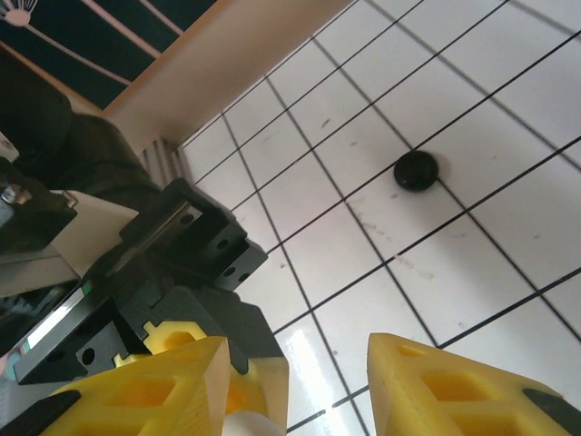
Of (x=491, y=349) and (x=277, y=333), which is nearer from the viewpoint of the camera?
(x=491, y=349)

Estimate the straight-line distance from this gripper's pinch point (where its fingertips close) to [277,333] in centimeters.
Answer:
34.8

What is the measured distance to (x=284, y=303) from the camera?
43.6 cm

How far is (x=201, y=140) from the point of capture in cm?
64.4

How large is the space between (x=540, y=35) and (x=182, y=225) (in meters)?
0.46

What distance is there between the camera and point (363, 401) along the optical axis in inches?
13.82

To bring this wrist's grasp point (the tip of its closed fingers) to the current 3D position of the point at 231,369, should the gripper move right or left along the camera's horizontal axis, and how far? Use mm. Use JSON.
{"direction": "left", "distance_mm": 22}

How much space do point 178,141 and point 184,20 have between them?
225 millimetres

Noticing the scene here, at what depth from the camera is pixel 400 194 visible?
41.3cm

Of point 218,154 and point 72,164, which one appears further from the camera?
point 218,154

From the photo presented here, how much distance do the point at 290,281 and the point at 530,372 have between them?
0.833 feet

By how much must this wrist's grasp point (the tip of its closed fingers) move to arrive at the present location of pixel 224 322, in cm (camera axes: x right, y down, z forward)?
(-2.6, 0.2, 3.6)

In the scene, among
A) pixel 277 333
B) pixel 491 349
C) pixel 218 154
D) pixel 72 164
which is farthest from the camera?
pixel 218 154

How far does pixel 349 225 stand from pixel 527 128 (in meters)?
0.21

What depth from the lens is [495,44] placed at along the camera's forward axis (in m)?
0.42

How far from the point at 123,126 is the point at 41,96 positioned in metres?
0.56

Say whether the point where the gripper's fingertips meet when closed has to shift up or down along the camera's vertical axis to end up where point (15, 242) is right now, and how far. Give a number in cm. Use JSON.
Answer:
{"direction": "up", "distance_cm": 2.9}

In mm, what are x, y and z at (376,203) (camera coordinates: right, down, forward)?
(102, -22, 424)

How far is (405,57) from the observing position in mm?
483

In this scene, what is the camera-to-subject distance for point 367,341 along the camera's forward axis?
371mm

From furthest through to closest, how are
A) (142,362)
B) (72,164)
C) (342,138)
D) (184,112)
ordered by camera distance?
(184,112) → (342,138) → (72,164) → (142,362)

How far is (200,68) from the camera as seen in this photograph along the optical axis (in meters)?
0.64

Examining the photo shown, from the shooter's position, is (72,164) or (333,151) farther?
(333,151)

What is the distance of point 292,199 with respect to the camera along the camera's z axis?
1.606 feet

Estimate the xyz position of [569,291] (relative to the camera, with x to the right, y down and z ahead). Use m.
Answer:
(0.238, 0.059, 0.302)

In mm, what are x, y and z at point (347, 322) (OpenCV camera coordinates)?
(62, 110, 388)

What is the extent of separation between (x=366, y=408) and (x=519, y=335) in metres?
0.15
